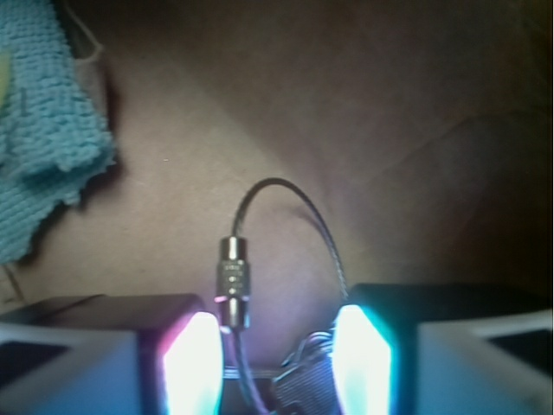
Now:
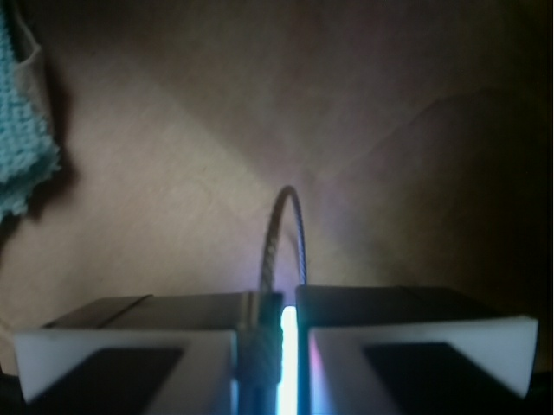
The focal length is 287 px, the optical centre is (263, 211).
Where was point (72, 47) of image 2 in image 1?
[122, 50]
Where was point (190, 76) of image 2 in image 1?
[235, 84]
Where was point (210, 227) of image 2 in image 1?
[248, 225]
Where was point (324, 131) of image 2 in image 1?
[360, 141]
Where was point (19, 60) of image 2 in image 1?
[75, 57]
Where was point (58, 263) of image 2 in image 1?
[102, 252]
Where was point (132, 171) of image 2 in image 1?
[176, 169]
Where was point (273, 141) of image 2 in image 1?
[310, 148]
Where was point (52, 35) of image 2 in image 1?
[102, 36]
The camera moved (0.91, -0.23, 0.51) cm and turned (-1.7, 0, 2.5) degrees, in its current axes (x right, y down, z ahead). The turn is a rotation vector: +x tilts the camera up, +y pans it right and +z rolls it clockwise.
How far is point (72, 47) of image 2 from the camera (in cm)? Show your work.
Match in image 1: (122, 50)
Lens distortion: too large to triangulate
Depth ≈ 7.2 cm
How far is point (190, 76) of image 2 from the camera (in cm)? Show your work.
Match in image 1: (235, 84)
Lens distortion: small
With the camera's turn undone = (235, 84) rotated by (1.7, 0, -2.5) degrees = (229, 75)
Shift in x = 229 - 190 = 39 px
Pixels from centre = 229 - 263 = -34 px
Depth = (focal length * move right - pixels from centre * move ahead) / shift = (287 * 0.91 - (-34) * 0.51) / 39 = (261.17 - (-17.34)) / 39 = 278.51 / 39 = 7.1 cm
